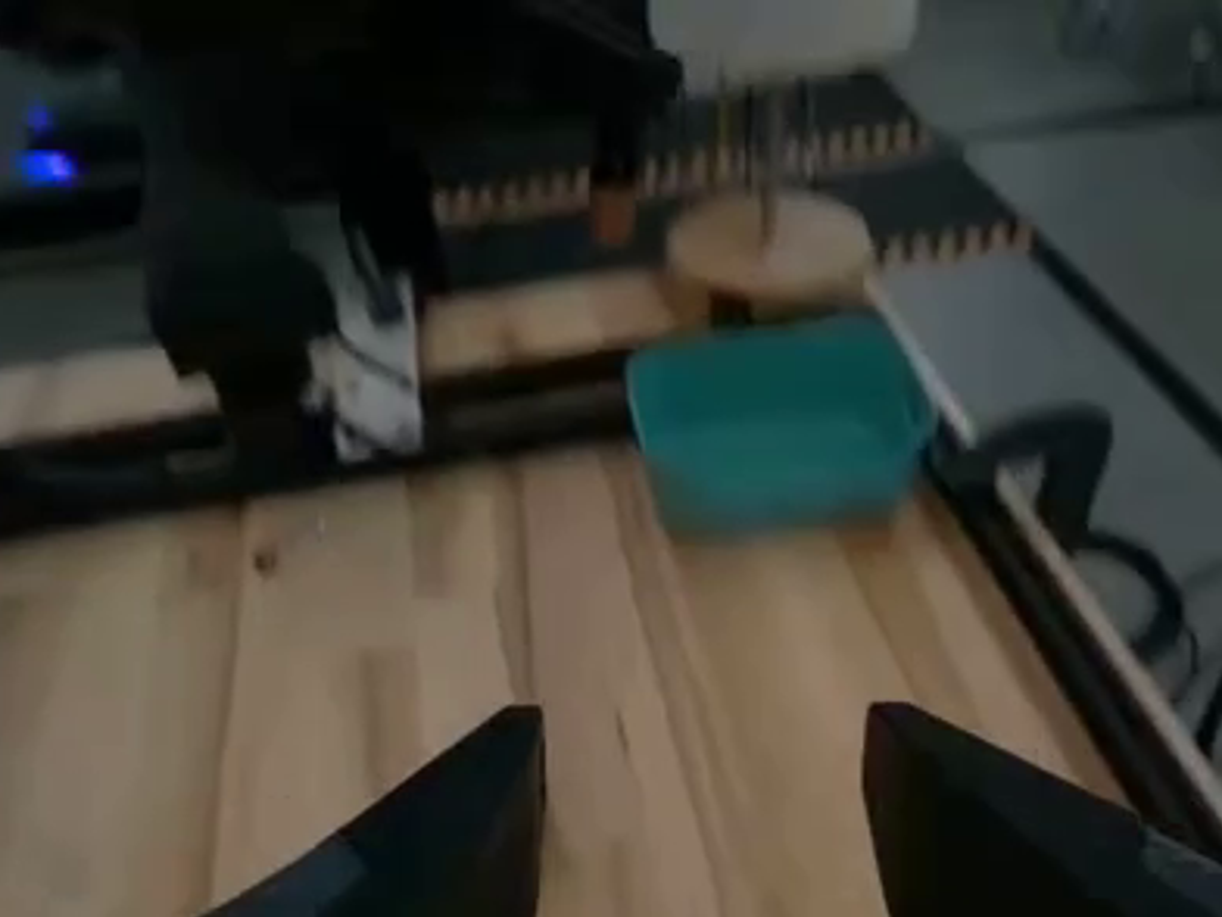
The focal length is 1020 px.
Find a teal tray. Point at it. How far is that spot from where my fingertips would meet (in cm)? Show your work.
Where the fingertips would meet: at (696, 740), depth: about 10.9 cm
Teal tray: at (780, 410), depth: about 59.7 cm
Forward = object depth - fingertip depth = 59.7 - 10.9 = 48.8 cm
Right of the fingertips: about 9.7 cm
Down from the fingertips: about -11.1 cm
Straight-line distance = sqrt(forward^2 + right^2 + down^2) = sqrt(48.8^2 + 9.7^2 + (-11.1)^2) = 51.0 cm
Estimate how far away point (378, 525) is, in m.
0.570
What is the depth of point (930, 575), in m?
0.518
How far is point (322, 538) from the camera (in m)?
0.567
